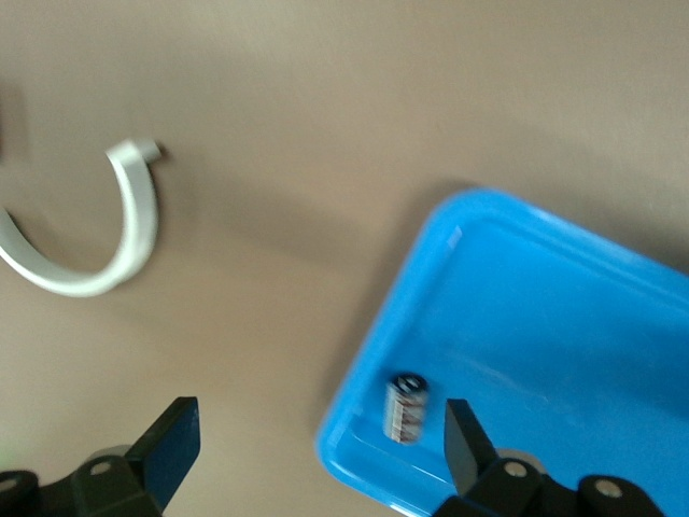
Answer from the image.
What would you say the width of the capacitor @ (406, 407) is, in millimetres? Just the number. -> 29
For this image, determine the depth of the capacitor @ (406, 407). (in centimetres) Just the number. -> 30.6
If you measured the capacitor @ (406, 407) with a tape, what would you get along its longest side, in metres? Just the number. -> 0.052
